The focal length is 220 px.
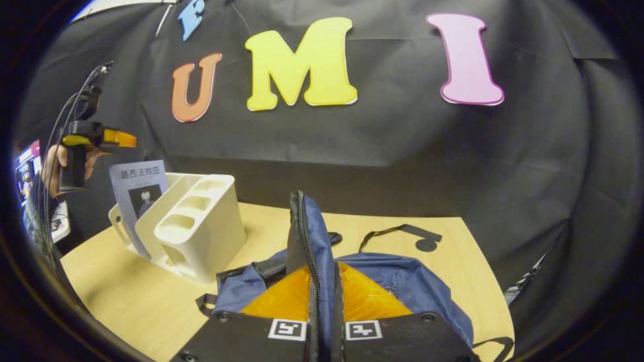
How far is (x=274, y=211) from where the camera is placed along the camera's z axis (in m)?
0.683

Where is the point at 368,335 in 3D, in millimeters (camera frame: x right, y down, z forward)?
(16, 60, 55)

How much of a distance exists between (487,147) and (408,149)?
0.721ft

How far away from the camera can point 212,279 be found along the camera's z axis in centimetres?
36.1

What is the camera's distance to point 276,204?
70.7cm

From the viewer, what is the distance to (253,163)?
67.5 cm

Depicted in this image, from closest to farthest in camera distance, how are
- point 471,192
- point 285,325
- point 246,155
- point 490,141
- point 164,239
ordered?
point 285,325 → point 164,239 → point 490,141 → point 471,192 → point 246,155

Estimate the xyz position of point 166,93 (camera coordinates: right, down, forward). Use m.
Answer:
(-0.727, -0.466, 0.753)

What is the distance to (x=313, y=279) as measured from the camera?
0.372 feet

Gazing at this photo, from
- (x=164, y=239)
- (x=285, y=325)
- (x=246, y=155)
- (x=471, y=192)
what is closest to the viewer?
(x=285, y=325)

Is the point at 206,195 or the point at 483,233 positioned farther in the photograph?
the point at 483,233

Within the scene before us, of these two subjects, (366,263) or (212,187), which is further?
(212,187)

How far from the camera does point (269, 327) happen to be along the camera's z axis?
0.202ft

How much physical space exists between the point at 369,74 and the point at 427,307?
57.1 cm

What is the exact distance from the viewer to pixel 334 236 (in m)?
0.520

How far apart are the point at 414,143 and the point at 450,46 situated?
0.311 meters

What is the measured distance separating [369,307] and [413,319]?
25mm

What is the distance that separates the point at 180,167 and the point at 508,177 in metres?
1.203

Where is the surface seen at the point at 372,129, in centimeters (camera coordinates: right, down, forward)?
(12.6, -14.8, 52.5)

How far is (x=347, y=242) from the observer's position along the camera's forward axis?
513 mm

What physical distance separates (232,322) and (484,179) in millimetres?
636

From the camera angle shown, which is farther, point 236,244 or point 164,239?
point 236,244

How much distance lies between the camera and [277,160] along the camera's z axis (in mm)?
641
